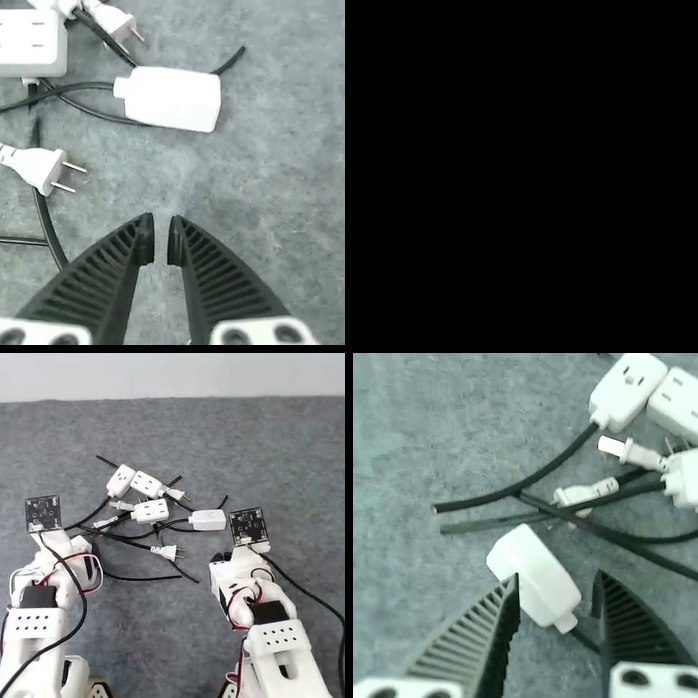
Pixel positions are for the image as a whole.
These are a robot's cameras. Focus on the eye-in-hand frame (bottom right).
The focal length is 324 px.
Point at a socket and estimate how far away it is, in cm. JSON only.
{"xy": [528, 565], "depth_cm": 15.9}
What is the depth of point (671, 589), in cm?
19.4
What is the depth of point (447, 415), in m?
0.213
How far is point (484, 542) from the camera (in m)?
0.191
